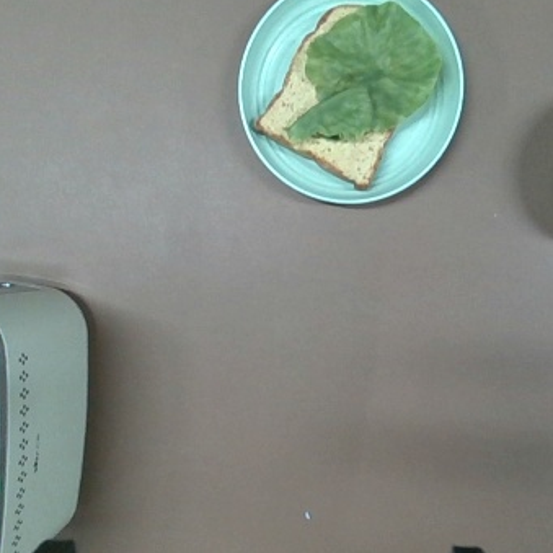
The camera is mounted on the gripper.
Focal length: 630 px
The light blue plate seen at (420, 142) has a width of 19.9 cm.
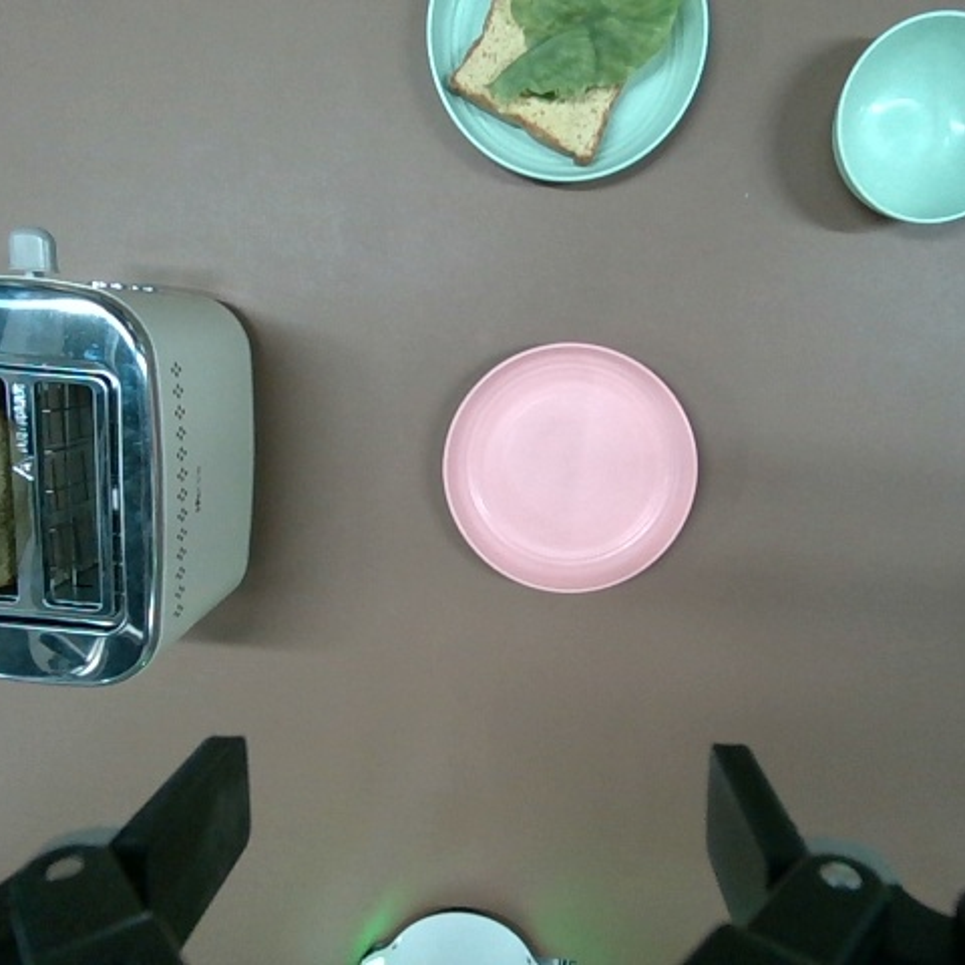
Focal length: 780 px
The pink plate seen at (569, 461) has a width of 19.8 cm.
